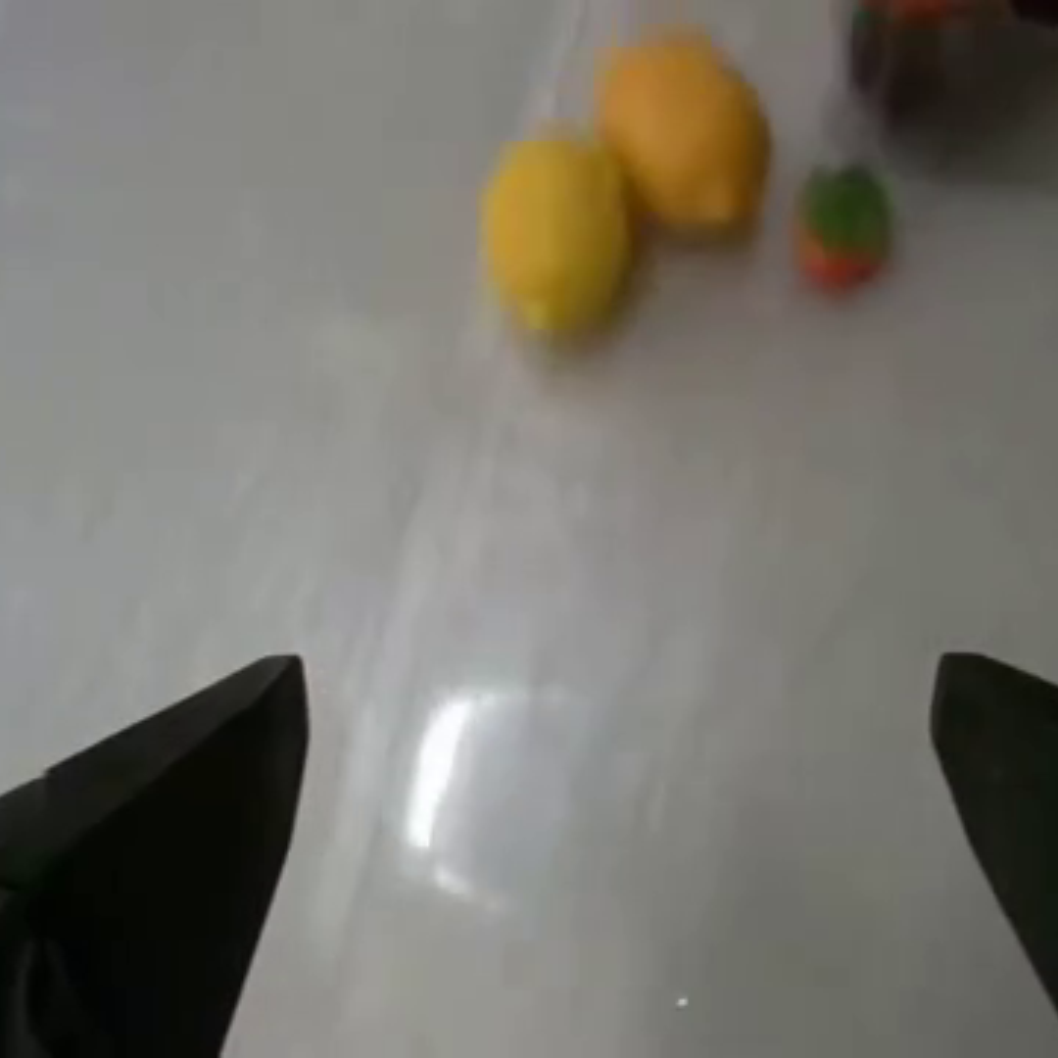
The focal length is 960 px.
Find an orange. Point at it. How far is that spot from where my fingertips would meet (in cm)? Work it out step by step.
Where the fingertips would meet: at (620, 704), depth ≈ 11.0 cm
Orange: at (686, 130), depth ≈ 28.9 cm
Forward = object depth - fingertip depth = 28.9 - 11.0 = 17.9 cm
Right of the fingertips ≈ 3.7 cm
Down from the fingertips ≈ -14.3 cm
Straight-line distance = √(forward² + right² + down²) = √(17.9² + 3.7² + (-14.3)²) = 23.2 cm
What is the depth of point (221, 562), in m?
0.324
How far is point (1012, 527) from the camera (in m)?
0.287
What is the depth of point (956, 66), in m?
0.288
